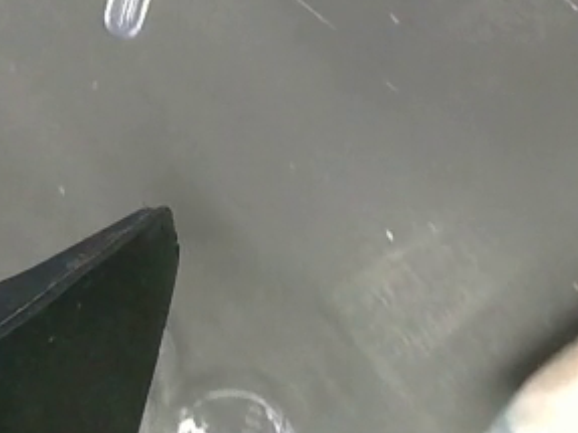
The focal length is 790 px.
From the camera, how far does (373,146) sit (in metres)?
0.28

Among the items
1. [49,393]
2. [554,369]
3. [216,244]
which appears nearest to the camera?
[49,393]

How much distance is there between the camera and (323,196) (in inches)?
11.33

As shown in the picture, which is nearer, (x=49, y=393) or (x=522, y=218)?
(x=49, y=393)

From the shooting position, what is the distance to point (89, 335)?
11.6cm

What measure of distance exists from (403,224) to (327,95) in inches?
2.15

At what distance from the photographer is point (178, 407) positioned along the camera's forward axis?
303mm

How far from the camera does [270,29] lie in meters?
0.28

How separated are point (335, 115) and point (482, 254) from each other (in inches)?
2.95

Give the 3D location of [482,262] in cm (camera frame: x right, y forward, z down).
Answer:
(7.2, 28.9, 1.7)

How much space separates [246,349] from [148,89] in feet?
0.33

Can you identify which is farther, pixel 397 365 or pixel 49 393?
pixel 397 365

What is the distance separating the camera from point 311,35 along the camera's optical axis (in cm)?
27.8

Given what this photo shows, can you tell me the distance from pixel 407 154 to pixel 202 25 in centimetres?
8.7

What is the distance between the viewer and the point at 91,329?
11.7cm

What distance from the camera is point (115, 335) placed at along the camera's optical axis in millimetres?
125

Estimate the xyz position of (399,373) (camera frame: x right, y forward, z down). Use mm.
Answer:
(42, 297, 58)

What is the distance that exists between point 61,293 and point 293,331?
19.5cm

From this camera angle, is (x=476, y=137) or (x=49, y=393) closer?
(x=49, y=393)

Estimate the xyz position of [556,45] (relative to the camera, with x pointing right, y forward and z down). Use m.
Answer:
(0.098, 0.275, -0.062)

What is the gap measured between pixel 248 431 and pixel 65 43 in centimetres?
15.5

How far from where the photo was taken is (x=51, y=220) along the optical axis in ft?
0.96

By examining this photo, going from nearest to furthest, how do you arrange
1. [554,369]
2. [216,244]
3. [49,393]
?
[49,393], [554,369], [216,244]
